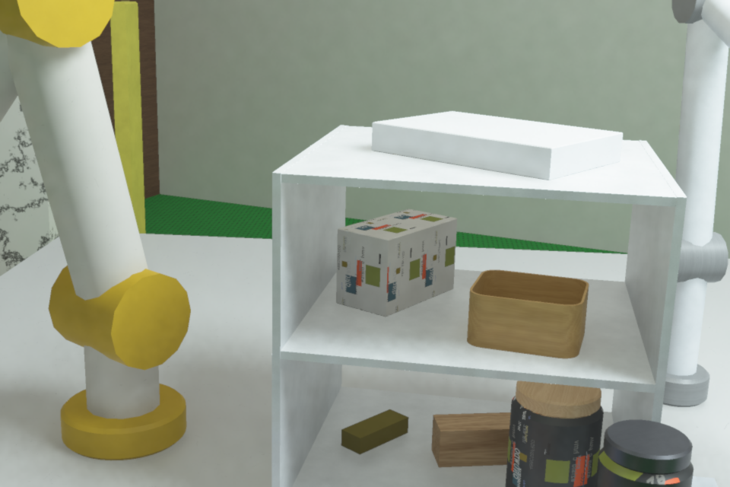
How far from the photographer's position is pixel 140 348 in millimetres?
959

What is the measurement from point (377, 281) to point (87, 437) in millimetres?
335

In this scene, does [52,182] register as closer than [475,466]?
Yes

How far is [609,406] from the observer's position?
3.718ft

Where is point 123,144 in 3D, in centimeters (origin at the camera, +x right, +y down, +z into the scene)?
(-53.5, -22.0, 213.1)

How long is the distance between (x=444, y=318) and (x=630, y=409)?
0.663ft

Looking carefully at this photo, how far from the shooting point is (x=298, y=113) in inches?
181.32

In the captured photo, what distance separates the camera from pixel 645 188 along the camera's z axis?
2.540 ft

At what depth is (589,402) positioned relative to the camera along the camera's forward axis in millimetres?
835

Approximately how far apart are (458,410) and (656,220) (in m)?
0.358

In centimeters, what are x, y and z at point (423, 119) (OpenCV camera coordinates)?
(5.7, -12.1, 93.5)

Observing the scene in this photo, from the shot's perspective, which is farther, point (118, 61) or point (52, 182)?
point (118, 61)

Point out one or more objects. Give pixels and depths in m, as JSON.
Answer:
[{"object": "block", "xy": [471, 439], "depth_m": 0.959}, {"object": "tray", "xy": [525, 316], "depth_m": 0.834}]

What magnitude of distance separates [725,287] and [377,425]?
0.848 m

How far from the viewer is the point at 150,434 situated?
3.207 ft

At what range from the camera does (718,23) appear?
100.9 centimetres

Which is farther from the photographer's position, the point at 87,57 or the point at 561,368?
the point at 87,57

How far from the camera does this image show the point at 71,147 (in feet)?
2.893
